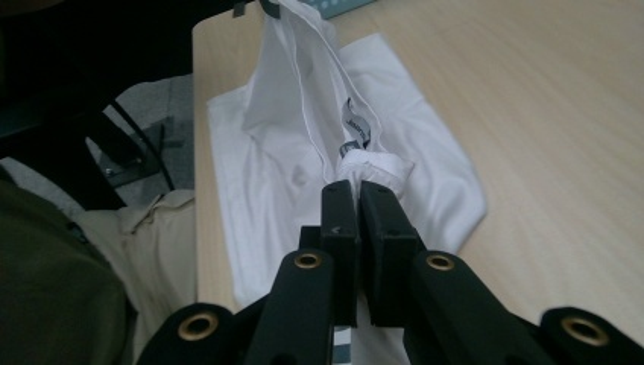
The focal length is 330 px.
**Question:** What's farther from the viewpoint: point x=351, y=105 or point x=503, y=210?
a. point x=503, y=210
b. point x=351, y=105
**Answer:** a

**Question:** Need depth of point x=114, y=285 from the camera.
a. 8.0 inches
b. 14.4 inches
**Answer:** b

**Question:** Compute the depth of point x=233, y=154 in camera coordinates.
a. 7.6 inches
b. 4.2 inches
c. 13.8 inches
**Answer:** c

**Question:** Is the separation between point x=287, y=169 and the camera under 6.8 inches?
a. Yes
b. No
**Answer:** b

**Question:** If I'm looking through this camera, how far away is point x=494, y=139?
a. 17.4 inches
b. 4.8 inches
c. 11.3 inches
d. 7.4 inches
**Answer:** c

